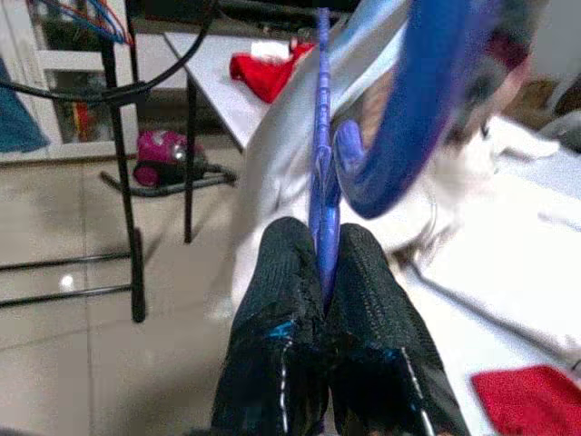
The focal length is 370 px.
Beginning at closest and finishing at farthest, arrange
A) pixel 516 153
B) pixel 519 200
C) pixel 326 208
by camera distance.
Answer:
1. pixel 326 208
2. pixel 519 200
3. pixel 516 153

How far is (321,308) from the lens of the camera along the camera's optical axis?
0.065 meters

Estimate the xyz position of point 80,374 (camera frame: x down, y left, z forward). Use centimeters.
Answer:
(37.5, 49.0, 86.7)

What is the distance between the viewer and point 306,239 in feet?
0.262

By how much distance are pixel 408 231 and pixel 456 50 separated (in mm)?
280

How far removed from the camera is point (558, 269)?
0.370 meters

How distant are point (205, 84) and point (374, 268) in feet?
2.160

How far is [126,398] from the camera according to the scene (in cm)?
84.3

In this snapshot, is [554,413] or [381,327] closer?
[381,327]

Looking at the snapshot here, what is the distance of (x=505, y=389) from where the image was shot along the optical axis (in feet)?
0.881

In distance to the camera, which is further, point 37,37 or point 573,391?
point 37,37

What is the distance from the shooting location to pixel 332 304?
70mm

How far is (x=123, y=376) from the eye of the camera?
0.876m

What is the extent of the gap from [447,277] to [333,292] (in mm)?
284

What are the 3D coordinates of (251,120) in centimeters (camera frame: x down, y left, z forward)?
(-14.9, 5.6, 56.6)

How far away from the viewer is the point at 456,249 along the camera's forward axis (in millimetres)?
334

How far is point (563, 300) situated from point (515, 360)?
0.089m

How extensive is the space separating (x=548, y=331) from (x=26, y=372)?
3.370 ft

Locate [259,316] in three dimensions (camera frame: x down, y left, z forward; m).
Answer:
(0.017, 0.005, 0.062)

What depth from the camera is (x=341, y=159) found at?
0.232 feet

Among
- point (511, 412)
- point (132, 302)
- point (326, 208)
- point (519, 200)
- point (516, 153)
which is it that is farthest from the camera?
point (132, 302)
